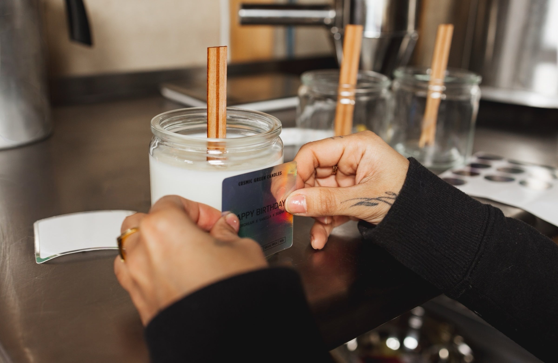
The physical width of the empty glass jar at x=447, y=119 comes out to 0.081 m.
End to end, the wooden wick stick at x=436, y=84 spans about 0.118 m.
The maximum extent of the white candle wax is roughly 0.080 m.
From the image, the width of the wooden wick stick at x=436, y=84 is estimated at 0.014 m.
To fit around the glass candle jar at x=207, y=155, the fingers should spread 0.082 m.
